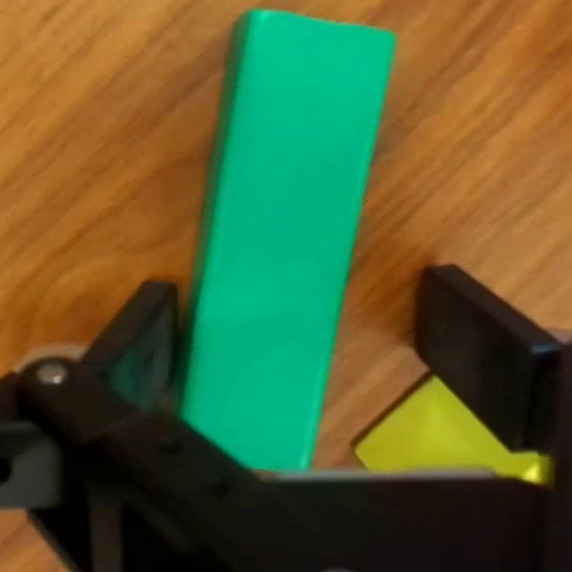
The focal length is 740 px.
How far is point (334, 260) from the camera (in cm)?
15.9
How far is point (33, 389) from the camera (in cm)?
11.3
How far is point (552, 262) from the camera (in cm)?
18.5
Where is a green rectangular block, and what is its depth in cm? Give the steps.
Pixel: (288, 225)
Endpoints: (201, 225), (351, 255)
Span in pixels = √((351 − 201)² + (255 − 225)²) = 153 px
True span ≈ 3.3 cm
Depth = focal length × true span / span in pixels = 740 × 3.3 / 153 = 16.0 cm
